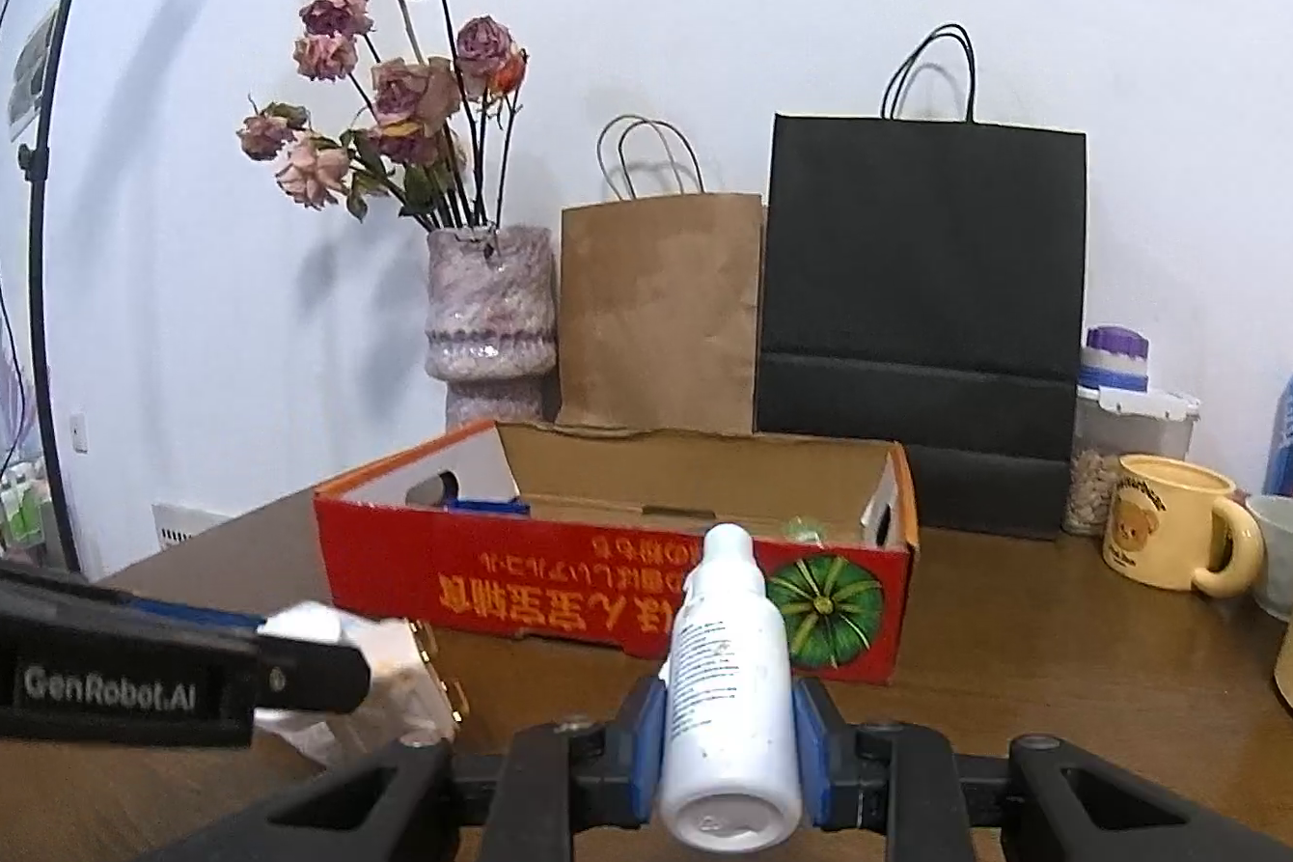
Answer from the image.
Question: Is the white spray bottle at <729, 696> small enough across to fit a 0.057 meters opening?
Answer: Yes

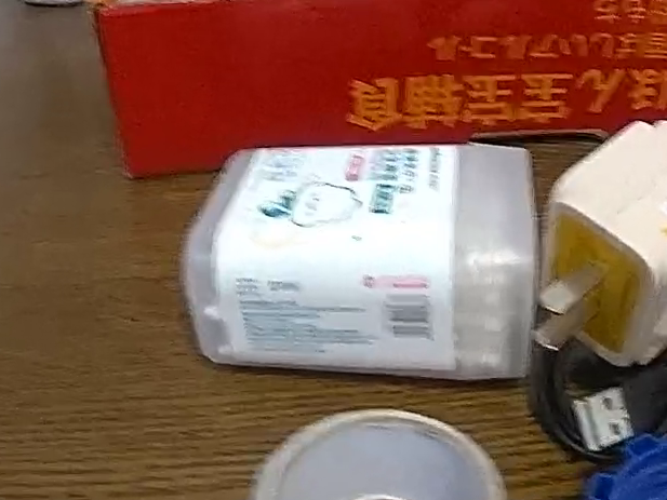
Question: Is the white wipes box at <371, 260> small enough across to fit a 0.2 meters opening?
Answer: Yes

